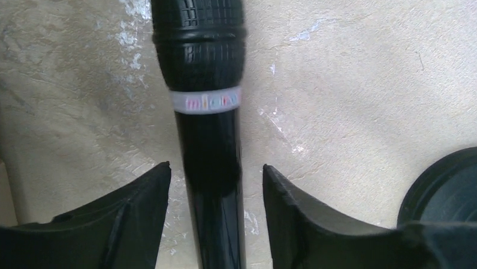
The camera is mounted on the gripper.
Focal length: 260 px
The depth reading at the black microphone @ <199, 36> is 11 centimetres.
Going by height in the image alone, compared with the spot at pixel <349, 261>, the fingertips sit higher.
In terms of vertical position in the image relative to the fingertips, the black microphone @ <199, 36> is further up.
